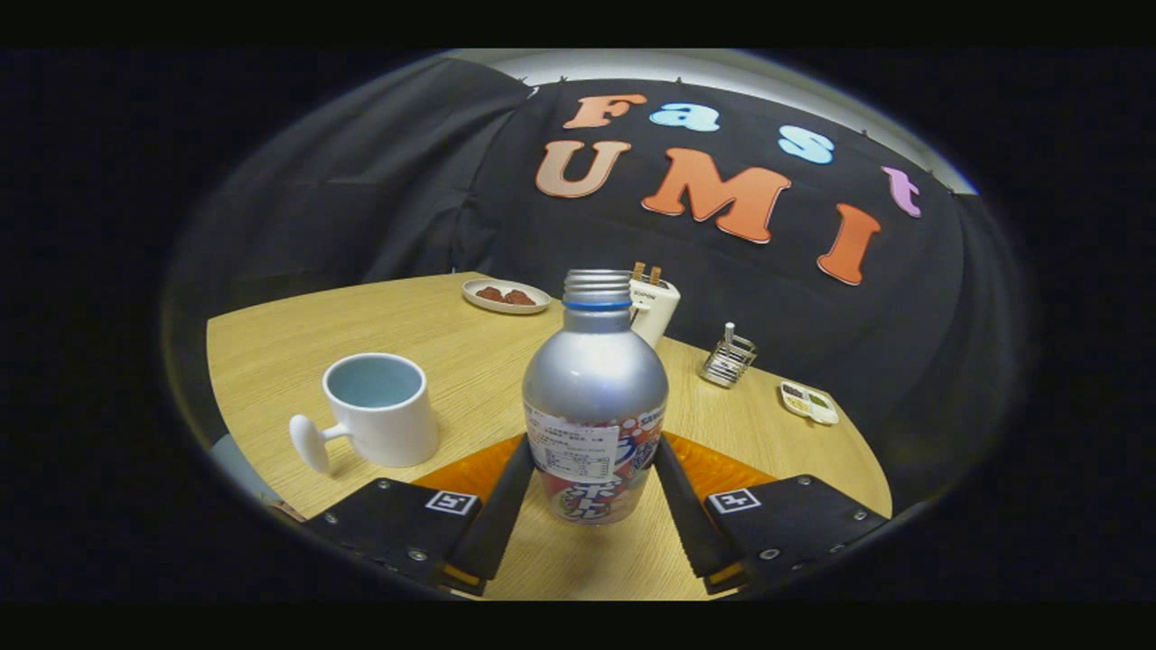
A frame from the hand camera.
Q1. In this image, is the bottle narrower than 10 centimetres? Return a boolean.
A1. True

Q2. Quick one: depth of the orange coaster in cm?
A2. 10.0

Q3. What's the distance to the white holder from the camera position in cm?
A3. 51.5

